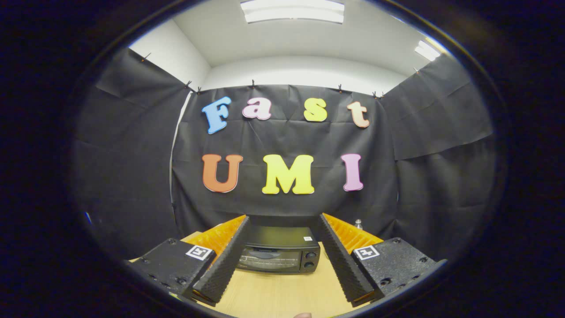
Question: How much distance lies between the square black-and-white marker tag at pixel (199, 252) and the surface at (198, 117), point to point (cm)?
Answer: 136 centimetres

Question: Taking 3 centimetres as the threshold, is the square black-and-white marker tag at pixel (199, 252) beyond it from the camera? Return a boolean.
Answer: true

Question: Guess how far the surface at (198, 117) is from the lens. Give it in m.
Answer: 1.06 metres

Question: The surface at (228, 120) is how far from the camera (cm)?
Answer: 105 centimetres

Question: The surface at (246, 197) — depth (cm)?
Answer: 88 centimetres

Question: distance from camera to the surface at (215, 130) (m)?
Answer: 1.03 metres

